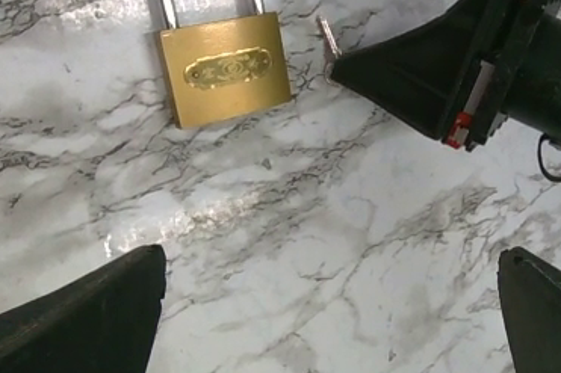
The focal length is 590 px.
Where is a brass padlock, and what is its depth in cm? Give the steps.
Pixel: (224, 68)
Endpoints: (167, 28), (264, 9)
Span in the image = sqrt((264 - 167)**2 + (28 - 9)**2) = 99 px
Physical span ~ 5.4 cm
Distance from the camera = focal length * physical span / span in the image = 590 * 5.4 / 99 = 32.2 cm
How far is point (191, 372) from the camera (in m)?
0.344
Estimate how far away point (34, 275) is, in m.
0.285
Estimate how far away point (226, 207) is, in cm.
33.9
